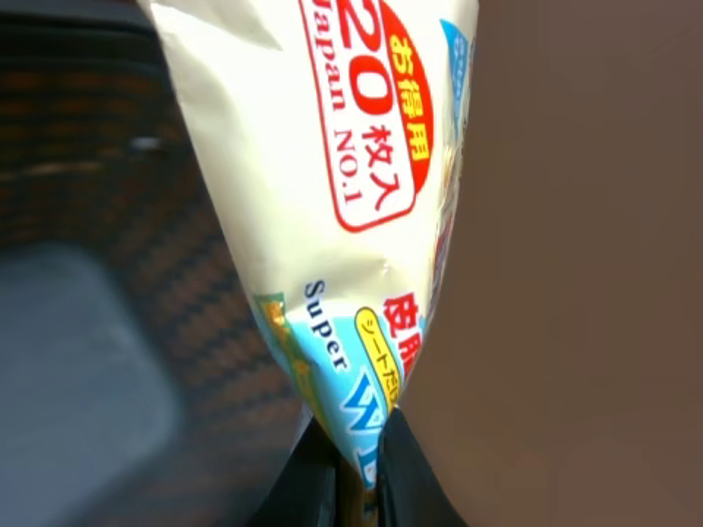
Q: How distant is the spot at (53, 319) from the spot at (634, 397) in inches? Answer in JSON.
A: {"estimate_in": 22.8}
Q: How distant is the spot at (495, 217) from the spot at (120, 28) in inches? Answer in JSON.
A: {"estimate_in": 15.4}
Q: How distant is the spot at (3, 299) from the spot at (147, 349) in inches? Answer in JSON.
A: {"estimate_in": 4.8}
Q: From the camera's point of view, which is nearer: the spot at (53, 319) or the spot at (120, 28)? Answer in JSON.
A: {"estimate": "spot at (120, 28)"}
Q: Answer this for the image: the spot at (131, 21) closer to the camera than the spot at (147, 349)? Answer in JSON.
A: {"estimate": true}
